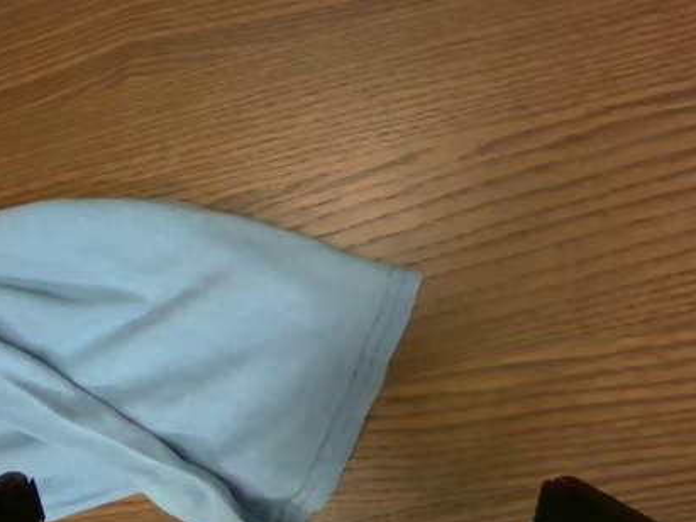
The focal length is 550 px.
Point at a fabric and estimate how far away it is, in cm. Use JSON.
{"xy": [124, 348], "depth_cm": 32.7}
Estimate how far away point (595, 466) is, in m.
0.29
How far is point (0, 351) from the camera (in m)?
0.34
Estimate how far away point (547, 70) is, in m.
0.29
